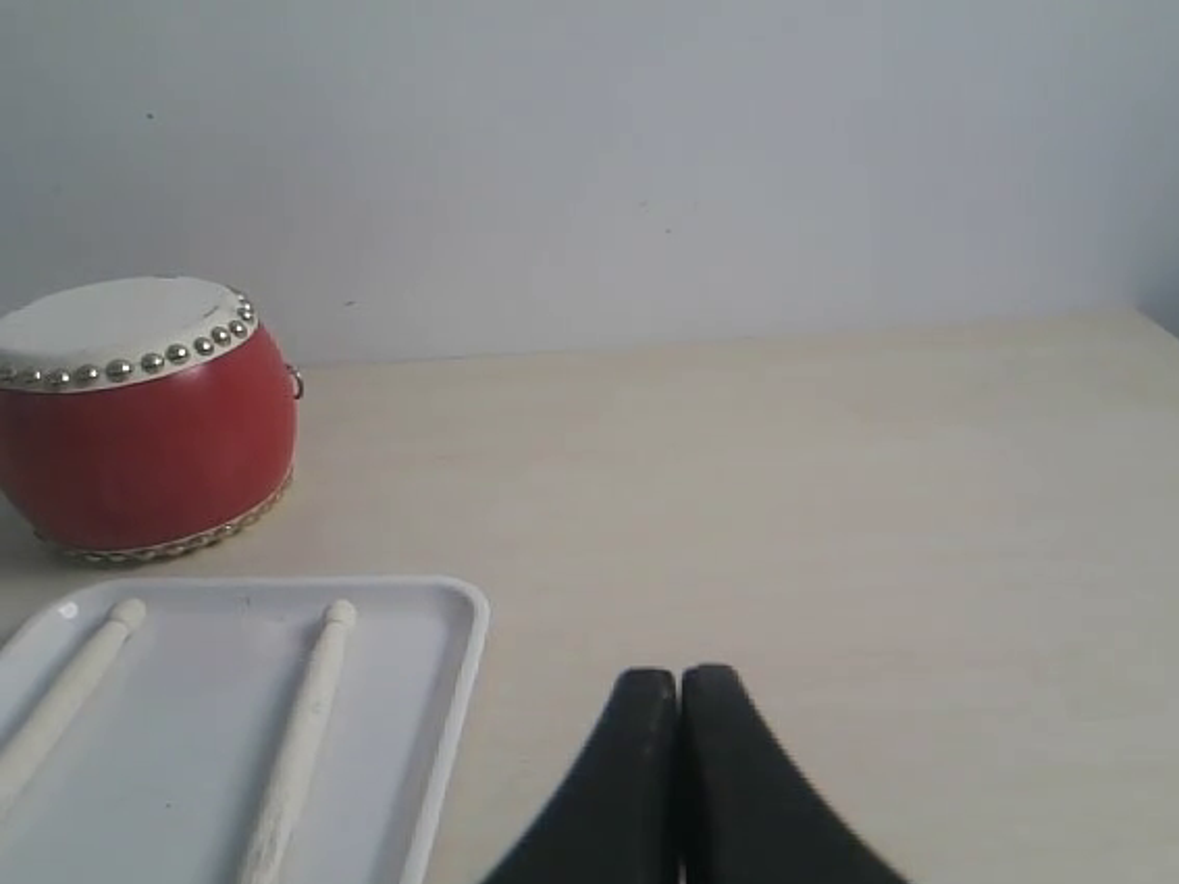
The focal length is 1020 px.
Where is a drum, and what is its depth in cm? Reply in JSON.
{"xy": [150, 394], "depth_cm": 44.5}
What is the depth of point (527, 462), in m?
0.560
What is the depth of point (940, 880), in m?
0.324
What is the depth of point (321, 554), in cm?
48.9
